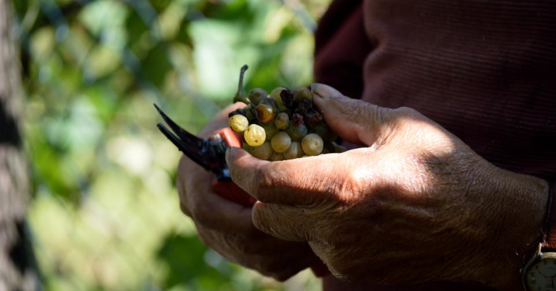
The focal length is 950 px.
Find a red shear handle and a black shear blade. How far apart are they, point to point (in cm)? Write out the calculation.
Red shear handle: at (243, 195), depth: about 73.0 cm
Black shear blade: at (184, 147), depth: about 68.1 cm
Gap across the image: about 5.5 cm
Depth gap = 73.0 - 68.1 = 4.9 cm
Straight-line distance = sqrt(gap across the image^2 + depth gap^2) = sqrt(5.5^2 + 4.9^2) = 7.4 cm
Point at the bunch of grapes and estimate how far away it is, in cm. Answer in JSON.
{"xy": [281, 124], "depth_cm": 62.2}
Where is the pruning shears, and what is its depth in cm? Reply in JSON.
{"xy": [217, 163], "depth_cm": 70.2}
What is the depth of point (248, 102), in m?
0.637
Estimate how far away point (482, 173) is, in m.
0.618
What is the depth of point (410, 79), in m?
0.755
